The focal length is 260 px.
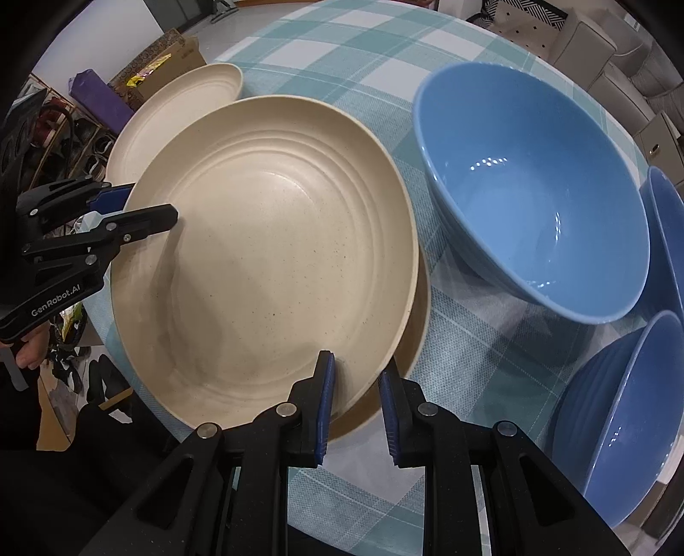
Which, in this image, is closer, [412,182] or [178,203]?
[178,203]

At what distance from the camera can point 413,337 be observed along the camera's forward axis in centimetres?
14.3

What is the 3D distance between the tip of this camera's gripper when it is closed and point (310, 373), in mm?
25

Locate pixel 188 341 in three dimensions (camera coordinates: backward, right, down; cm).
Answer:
(-14.3, -10.8, 2.9)

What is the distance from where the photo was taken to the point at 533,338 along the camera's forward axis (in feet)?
0.526

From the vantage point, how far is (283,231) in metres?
0.141

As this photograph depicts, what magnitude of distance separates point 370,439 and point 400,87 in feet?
1.011

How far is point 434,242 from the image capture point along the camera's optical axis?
0.173 m

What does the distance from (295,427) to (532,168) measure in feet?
0.729

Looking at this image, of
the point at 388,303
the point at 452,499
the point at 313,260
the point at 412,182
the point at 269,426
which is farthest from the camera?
the point at 412,182

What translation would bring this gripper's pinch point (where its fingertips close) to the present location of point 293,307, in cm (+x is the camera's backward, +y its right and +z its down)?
(-0.9, -3.4, -3.0)

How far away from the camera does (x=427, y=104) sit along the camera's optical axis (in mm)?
105

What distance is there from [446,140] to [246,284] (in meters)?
0.149

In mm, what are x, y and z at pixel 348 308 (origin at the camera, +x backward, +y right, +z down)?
(-134, -3, 6)

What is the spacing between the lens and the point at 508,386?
6.18 inches

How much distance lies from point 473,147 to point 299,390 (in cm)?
18.5

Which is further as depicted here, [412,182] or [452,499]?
[412,182]

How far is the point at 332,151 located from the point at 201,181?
9.2cm

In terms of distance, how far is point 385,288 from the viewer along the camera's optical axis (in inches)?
4.89

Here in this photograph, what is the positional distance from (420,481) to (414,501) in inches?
0.82

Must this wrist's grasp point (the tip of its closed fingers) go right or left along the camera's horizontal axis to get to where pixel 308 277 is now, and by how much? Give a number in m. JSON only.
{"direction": "left", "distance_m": 0.026}

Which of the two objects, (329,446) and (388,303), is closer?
(388,303)

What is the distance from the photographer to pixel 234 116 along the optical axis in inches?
4.84

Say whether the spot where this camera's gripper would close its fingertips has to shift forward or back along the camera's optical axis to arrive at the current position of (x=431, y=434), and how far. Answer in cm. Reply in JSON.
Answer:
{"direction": "back", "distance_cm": 6.2}

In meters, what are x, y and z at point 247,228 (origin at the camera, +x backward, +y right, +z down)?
(-0.143, -0.064, -0.040)

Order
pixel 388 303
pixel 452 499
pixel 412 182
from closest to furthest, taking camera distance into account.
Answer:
pixel 452 499 < pixel 388 303 < pixel 412 182

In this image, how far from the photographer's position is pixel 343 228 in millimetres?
138
